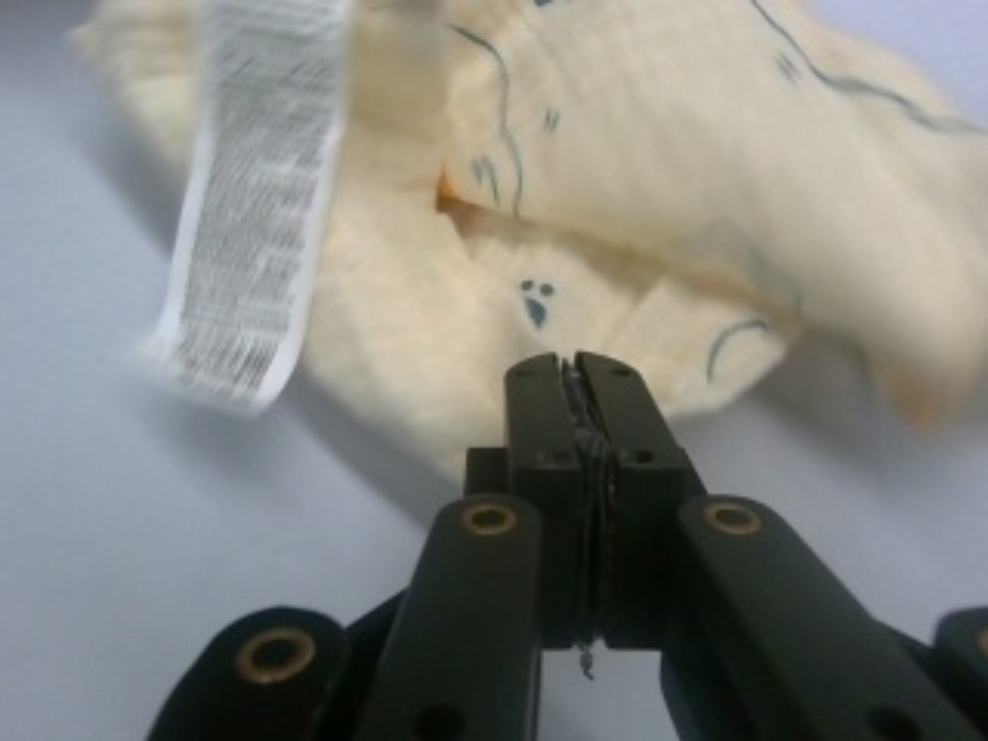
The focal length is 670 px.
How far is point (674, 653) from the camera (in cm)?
7.3
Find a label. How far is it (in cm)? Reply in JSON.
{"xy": [248, 199], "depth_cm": 15.4}
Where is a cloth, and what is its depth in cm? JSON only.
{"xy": [659, 199], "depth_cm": 16.5}
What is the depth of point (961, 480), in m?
0.159
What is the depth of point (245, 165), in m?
0.154
